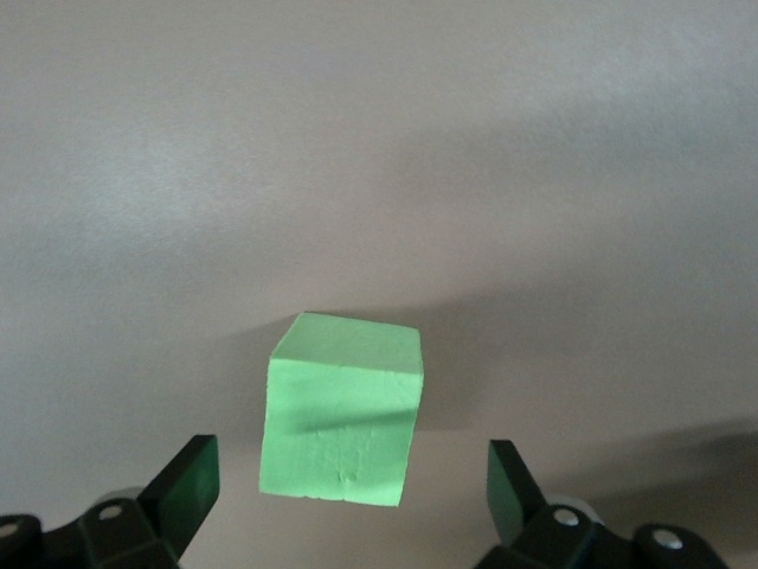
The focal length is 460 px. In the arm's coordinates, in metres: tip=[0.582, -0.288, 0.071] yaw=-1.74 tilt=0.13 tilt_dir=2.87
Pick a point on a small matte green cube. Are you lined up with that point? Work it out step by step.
Small matte green cube: at (344, 409)
Spot straight below the gripper: (357, 436)
Offset right in the picture ≈ -0.005 m
Offset up in the picture ≈ 0.012 m
Picture right, in the arm's axes = (cos(yaw), sin(yaw)) = (cos(-1.74), sin(-1.74)) = (-0.168, -0.986)
Picture up, in the arm's axes = (-sin(yaw), cos(yaw)) = (0.986, -0.168)
Move = offset right × picture right + offset up × picture up = -0.005 × (-0.168, -0.986) + 0.012 × (0.986, -0.168) = (0.013, 0.003) m
Target = tip + move = (0.582, -0.288) + (0.013, 0.003) = (0.595, -0.285) m
Distance to move = √(0.013² + 0.003²) = 0.013 m
Lined up (within 0.02 m)? 0.013 < 0.02, so yes
